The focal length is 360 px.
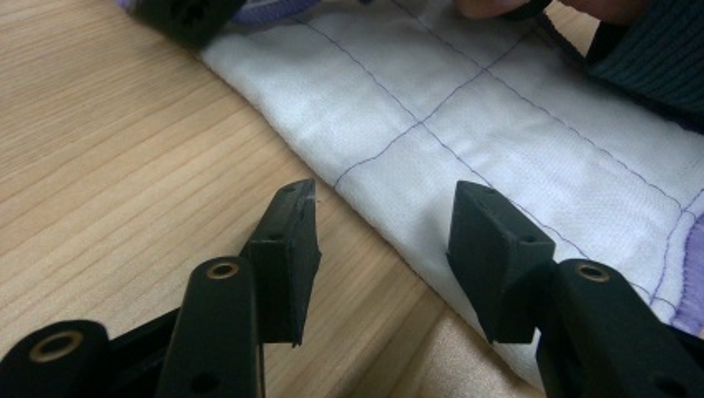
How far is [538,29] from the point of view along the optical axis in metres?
0.164

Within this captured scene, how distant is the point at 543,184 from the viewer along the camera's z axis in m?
0.127

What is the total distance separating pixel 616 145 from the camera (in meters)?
0.139

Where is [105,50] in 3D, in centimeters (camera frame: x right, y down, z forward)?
(-9.9, -6.0, 14.3)

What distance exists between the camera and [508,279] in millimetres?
72

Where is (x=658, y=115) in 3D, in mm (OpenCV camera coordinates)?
(126, -35, 147)

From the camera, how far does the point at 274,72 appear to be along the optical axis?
130mm

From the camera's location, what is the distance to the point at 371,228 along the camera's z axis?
0.375 ft

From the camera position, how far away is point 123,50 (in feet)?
0.473

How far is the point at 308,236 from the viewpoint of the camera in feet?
0.279

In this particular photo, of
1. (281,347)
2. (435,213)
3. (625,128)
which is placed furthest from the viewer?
(625,128)

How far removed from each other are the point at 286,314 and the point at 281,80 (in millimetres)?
87

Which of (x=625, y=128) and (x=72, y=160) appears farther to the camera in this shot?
(x=625, y=128)

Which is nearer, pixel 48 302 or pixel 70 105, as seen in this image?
pixel 48 302

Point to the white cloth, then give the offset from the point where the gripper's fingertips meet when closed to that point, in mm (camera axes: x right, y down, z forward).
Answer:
[497,140], offset (45, -30, 21)

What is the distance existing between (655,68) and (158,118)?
0.181 meters

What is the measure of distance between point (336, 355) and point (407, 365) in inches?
0.75

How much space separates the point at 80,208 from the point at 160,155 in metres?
0.028
